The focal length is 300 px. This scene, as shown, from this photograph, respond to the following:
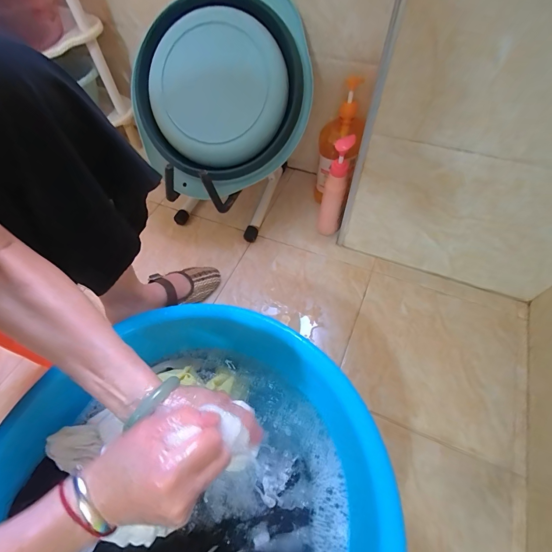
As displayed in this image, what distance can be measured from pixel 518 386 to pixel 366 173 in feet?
1.536

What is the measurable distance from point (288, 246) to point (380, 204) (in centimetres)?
23.5

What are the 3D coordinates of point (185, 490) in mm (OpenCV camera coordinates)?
(-68, 162, 217)

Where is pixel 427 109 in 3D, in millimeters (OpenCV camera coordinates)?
(226, -246, 464)

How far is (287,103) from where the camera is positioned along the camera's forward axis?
60.0 cm

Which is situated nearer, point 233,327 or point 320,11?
point 233,327

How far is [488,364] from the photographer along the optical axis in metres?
0.561

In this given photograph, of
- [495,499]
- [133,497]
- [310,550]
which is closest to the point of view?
[133,497]

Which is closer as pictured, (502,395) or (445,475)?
(445,475)

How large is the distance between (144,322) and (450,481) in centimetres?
54.1

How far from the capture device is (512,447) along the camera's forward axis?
0.487 meters

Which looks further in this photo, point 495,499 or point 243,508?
point 495,499

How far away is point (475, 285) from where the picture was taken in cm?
66.2

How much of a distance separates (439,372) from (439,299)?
6.32 inches

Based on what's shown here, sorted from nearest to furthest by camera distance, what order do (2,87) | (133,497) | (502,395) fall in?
(133,497) < (2,87) < (502,395)

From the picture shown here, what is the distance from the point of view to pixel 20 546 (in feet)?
0.624

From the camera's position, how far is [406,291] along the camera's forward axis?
65.6cm

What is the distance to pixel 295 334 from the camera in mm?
429

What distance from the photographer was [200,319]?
1.502 feet

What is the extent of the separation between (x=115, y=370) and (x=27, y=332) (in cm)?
8.9

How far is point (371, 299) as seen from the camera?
65.3cm

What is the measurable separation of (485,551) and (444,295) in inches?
16.80

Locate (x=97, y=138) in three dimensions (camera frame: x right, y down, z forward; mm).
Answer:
(-187, -144, 315)
